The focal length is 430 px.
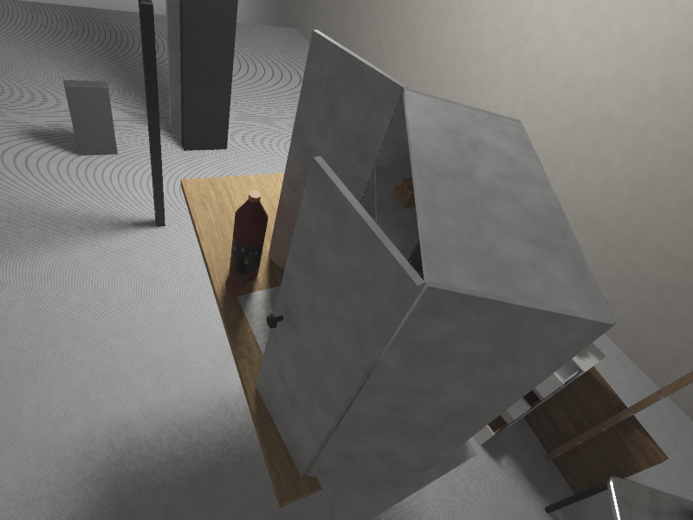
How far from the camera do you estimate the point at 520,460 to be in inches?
86.08

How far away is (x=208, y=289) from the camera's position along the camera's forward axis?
2376 millimetres

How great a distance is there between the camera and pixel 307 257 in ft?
2.245

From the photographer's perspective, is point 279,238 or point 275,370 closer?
point 275,370

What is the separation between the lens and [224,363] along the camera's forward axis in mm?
2117

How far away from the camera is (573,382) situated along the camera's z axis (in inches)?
80.71

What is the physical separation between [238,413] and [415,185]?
1.685 meters

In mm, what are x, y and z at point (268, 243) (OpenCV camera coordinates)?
(-261, -56, 1441)

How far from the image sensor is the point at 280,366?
0.915 m

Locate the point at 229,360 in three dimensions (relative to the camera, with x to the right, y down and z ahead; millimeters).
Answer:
(-574, 497, 2133)

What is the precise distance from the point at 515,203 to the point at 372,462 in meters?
0.610

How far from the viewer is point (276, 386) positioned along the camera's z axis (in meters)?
0.966

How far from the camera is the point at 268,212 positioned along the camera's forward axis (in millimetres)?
1537

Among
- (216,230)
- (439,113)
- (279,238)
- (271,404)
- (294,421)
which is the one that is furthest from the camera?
(216,230)

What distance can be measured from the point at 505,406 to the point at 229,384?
1615 mm

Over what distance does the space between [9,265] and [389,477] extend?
218.3 centimetres

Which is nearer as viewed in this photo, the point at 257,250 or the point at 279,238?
the point at 257,250

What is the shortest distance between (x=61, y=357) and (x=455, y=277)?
2.040 meters

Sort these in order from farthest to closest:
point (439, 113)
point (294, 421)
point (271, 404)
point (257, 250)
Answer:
point (257, 250)
point (271, 404)
point (294, 421)
point (439, 113)

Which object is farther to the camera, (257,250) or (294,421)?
(257,250)

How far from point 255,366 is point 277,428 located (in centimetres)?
17.6

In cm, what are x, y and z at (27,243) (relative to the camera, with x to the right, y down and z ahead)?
(-167.3, -8.9, 227.1)

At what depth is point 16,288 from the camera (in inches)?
82.38
